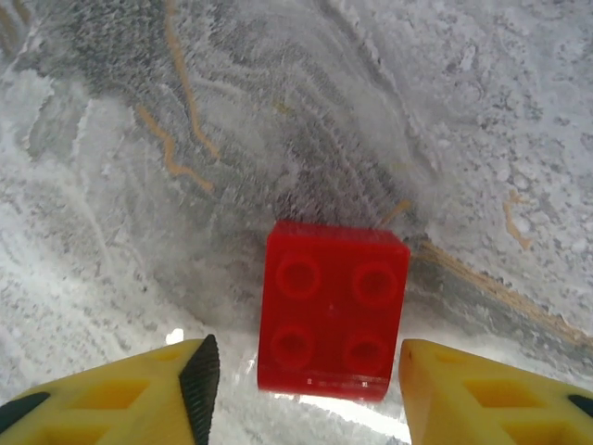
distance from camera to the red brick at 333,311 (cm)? Its depth is about 8.1 centimetres.
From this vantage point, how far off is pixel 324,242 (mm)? The depth is 80 millimetres.
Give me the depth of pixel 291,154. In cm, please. Depth: 9.5 centimetres.
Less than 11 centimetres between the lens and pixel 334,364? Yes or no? yes
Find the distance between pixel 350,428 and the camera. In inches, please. Looks like 4.2 inches.
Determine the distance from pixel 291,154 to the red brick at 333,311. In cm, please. Close to 4.1 centimetres.
